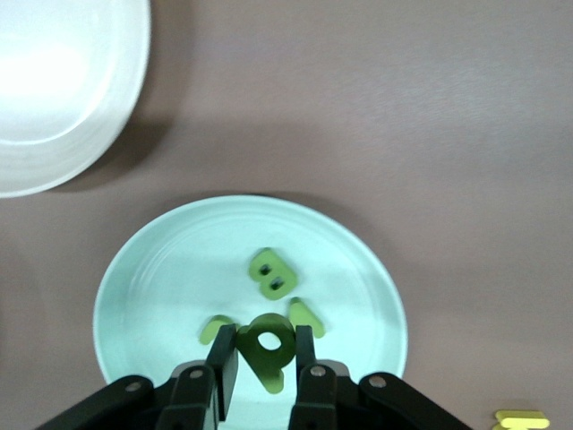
Is pixel <286, 47> at a shallower depth than pixel <509, 348>?
Answer:
yes
Is pixel <411, 42> at a shallower depth than pixel <507, 391>?
Answer:
yes
In the actual world, pixel <324, 279> is how far from pixel <412, 239>? [centimetres]
Answer:
6.2 centimeters
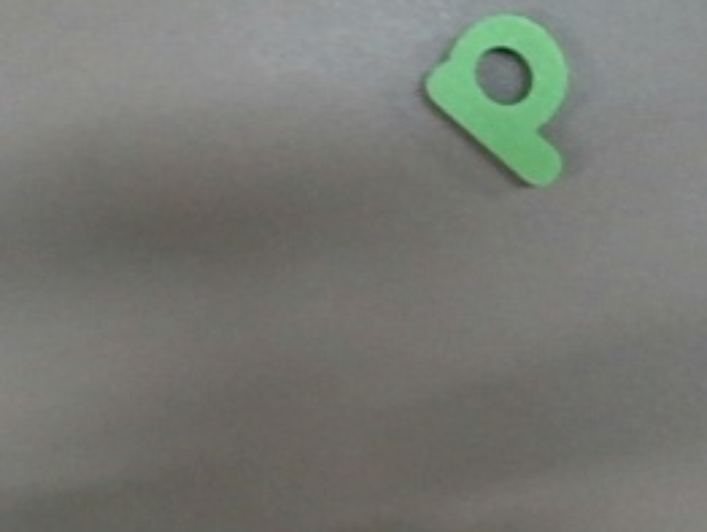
In the actual world, pixel <643, 295> is how far from pixel <276, 465>? [centimetres]
Answer:
8.6 centimeters
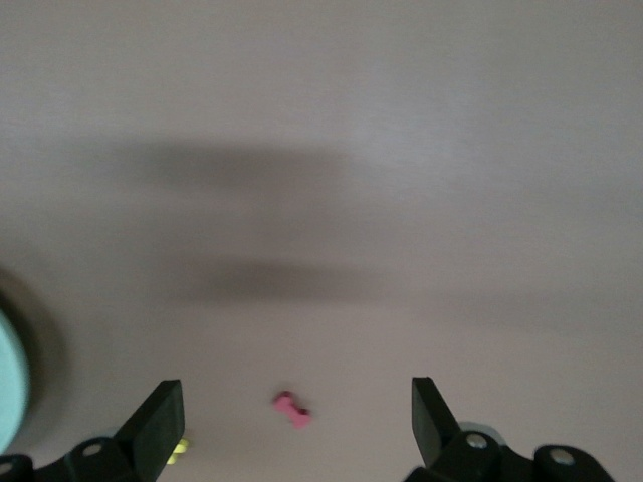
In the actual world, pixel <142, 290> is how far from pixel <73, 249>? [centimetres]
Answer:
6.0 centimeters
